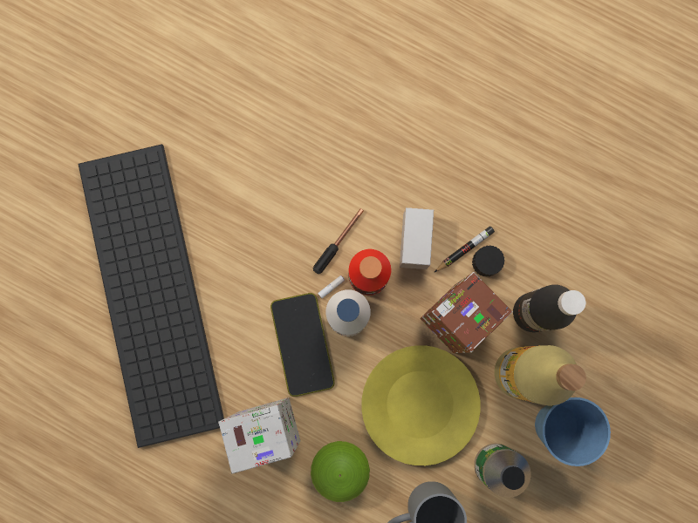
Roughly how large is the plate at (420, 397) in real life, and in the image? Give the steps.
Physical size ~ 17.2 cm
Opposite edges: (420, 345), (420, 465)
Size in pixels = 465 - 345 = 120 px
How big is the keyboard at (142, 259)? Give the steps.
Physical size ~ 43.2 cm
Opposite edges: (119, 154), (181, 437)
Size in pixels = sqrt((181 - 119)**2 + (437 - 154)**2) = 290 px
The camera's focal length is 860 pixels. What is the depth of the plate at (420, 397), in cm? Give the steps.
Depth = focal length * physical size / size in pixels = 860 * 17.2 / 120 = 123.3 cm
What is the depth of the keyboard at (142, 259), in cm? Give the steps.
Depth = focal length * physical size / size in pixels = 860 * 43.2 / 290 = 128.1 cm
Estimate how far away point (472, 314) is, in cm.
109.2
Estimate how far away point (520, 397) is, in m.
1.164
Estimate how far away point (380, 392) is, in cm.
125.8
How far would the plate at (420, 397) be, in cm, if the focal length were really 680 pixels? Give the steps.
Depth = focal length * physical size / size in pixels = 680 * 17.2 / 120 = 97.5 cm
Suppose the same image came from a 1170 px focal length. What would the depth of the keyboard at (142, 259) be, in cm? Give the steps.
Depth = focal length * physical size / size in pixels = 1170 * 43.2 / 290 = 174.3 cm
